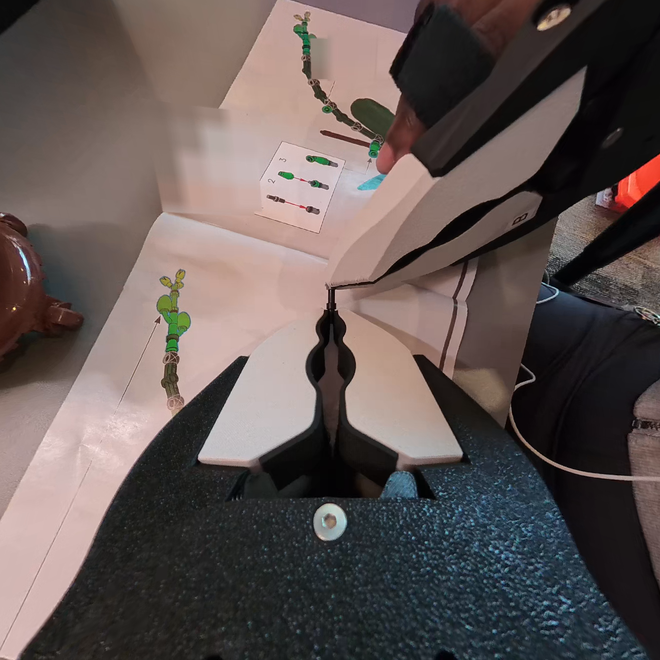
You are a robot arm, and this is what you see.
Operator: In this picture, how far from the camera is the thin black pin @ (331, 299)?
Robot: 135 mm
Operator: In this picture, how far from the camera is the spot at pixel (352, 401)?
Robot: 79 mm
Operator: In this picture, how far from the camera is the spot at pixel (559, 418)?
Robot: 240 mm
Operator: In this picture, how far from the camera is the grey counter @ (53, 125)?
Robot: 166 mm
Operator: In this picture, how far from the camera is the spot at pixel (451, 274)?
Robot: 160 mm
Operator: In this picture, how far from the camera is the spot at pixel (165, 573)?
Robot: 44 mm
